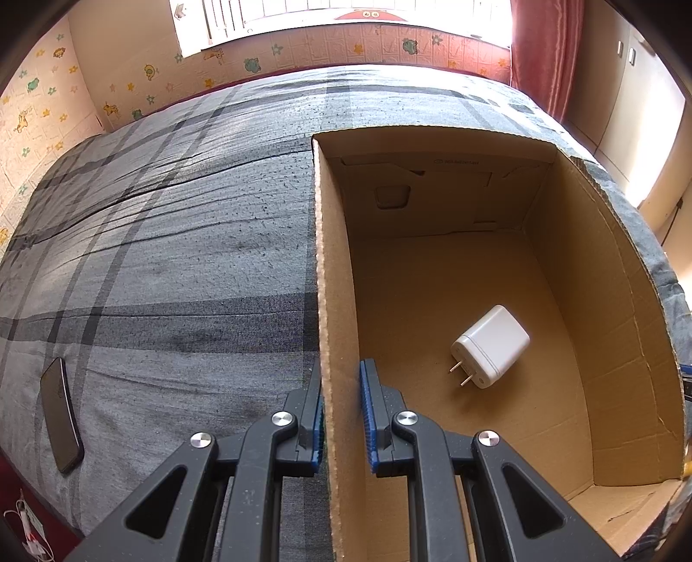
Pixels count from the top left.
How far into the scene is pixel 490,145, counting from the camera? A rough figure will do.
roughly 6 inches
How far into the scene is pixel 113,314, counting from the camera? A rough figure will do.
roughly 9 inches
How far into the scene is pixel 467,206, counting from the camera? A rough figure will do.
roughly 8 inches
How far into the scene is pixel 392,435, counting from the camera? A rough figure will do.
roughly 3 inches
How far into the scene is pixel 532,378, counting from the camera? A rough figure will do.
roughly 7 inches
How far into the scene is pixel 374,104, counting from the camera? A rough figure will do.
roughly 17 inches
